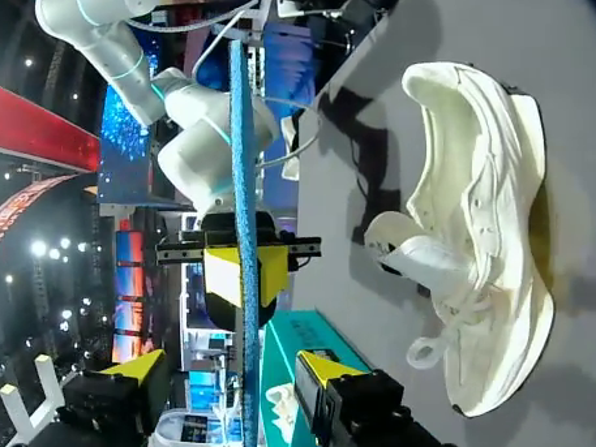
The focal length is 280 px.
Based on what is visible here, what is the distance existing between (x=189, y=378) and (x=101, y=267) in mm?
3445

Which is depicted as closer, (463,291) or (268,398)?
(463,291)

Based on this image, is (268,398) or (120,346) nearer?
(268,398)

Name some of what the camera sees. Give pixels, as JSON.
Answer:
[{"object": "white sneaker", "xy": [488, 243]}]

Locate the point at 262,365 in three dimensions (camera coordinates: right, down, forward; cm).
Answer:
(-8.6, 39.1, 68.8)

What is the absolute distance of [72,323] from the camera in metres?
4.164

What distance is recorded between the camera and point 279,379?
703 mm

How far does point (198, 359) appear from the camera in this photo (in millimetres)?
5558

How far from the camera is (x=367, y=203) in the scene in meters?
0.500

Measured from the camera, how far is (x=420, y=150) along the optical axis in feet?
1.136

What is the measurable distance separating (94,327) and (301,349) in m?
7.007

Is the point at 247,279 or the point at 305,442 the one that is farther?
the point at 305,442

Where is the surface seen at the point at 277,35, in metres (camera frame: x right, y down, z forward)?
(-0.100, -1.831, 2.237)

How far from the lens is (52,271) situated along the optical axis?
12.089 feet

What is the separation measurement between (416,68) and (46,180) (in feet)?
17.267

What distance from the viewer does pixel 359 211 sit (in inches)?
20.78

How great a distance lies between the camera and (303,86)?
238.0 centimetres

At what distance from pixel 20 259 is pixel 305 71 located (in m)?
5.075
